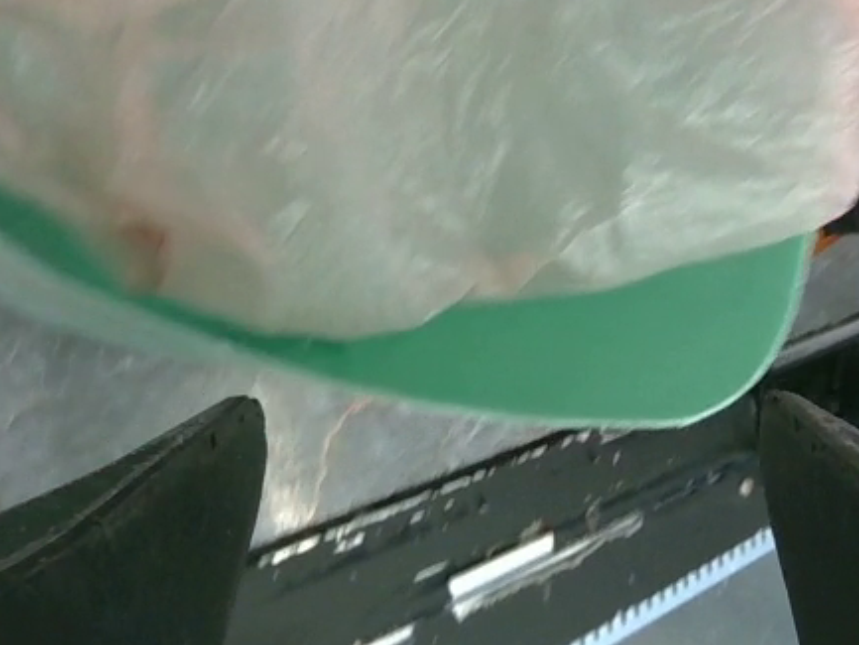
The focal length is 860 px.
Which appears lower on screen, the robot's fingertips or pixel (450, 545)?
Pixel (450, 545).
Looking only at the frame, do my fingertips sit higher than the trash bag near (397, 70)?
No.
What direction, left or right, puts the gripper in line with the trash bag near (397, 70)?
Left.
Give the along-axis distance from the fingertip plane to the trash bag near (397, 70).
Roughly 7.9 cm.
